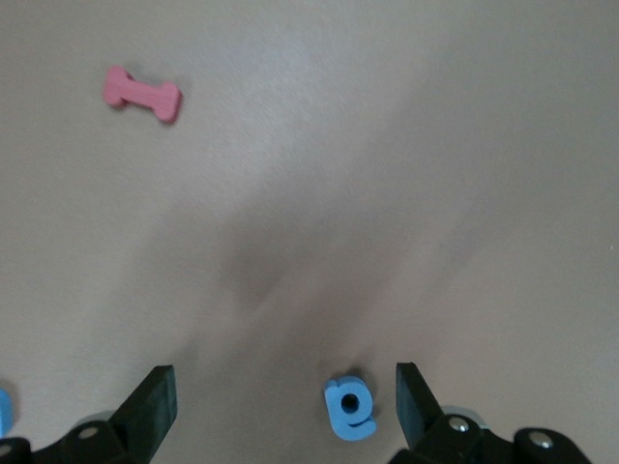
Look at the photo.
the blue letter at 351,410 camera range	7.6 in
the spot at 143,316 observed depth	7.3 in
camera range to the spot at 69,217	7.0 in
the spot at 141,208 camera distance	7.1 in
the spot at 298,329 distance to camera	7.6 in
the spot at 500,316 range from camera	8.0 in
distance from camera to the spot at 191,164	7.1 in
